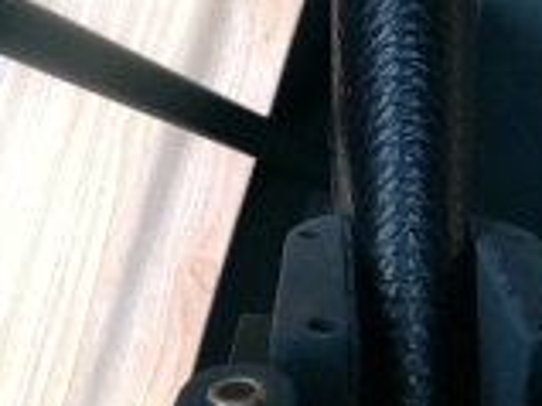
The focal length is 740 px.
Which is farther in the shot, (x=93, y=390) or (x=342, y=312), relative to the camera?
(x=93, y=390)

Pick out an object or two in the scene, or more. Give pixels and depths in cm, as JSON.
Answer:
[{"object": "upright post", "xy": [397, 168], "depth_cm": 10.2}]

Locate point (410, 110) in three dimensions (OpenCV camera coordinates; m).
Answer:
(0.020, -0.013, 0.104)

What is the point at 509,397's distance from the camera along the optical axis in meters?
0.08

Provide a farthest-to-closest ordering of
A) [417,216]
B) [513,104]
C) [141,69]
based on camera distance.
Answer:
[513,104], [141,69], [417,216]

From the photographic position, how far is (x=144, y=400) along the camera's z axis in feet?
0.91

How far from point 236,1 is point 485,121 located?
0.12 meters

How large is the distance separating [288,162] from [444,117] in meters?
0.11

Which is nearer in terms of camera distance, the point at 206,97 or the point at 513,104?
the point at 206,97

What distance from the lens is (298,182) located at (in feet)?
0.74

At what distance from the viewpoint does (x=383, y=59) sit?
0.11 meters

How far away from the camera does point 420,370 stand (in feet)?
0.30

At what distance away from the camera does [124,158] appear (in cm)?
31.1

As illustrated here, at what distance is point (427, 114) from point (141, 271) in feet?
0.67

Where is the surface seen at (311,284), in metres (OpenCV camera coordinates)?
(0.005, 0.010, 0.089)

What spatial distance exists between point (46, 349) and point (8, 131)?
10.9cm

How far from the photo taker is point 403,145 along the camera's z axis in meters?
0.10

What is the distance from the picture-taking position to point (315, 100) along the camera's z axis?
0.743 feet
